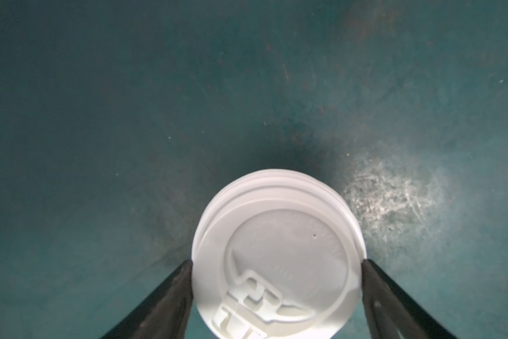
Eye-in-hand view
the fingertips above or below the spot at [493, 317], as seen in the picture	above
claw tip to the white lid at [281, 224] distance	3.2 cm
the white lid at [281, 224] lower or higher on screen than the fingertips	higher
